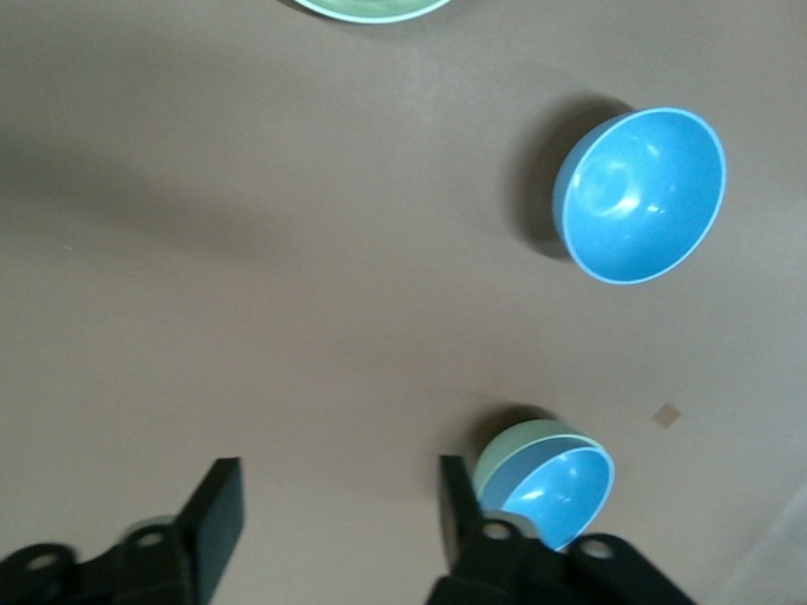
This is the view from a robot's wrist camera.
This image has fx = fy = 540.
how far the blue bowl at (640, 183) from gripper fingers
Give it in meters.
Answer: 0.381 m
